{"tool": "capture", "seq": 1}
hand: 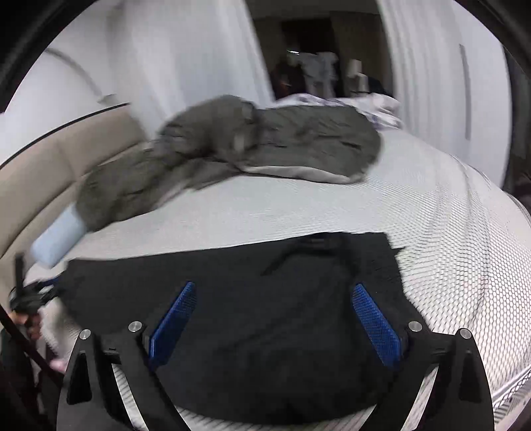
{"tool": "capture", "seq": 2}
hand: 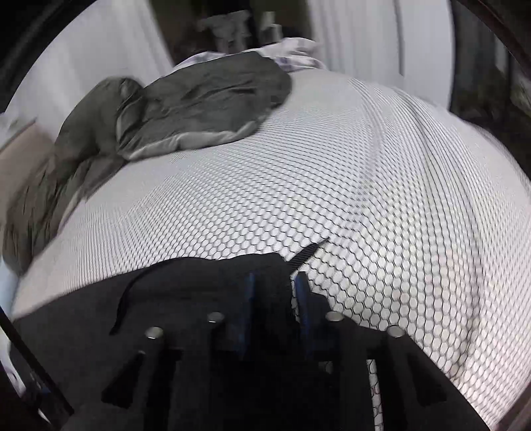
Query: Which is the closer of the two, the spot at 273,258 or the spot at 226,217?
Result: spot at 273,258
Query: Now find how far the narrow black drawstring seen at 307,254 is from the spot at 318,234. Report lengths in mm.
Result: 22
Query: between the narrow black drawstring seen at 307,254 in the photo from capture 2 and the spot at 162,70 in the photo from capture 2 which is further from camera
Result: spot at 162,70 in the photo from capture 2
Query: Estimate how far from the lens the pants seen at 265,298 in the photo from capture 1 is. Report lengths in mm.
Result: 236
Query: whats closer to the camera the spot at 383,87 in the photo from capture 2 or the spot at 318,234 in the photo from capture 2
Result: spot at 318,234 in the photo from capture 2
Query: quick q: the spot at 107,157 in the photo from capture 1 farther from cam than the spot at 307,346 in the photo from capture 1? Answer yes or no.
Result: yes
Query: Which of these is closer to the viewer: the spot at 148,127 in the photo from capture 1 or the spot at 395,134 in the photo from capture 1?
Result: spot at 395,134 in the photo from capture 1
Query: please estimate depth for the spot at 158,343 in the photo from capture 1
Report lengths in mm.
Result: 61
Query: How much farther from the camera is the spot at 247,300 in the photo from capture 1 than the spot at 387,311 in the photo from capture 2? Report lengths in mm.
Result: 120
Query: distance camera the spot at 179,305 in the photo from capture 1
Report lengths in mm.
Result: 88
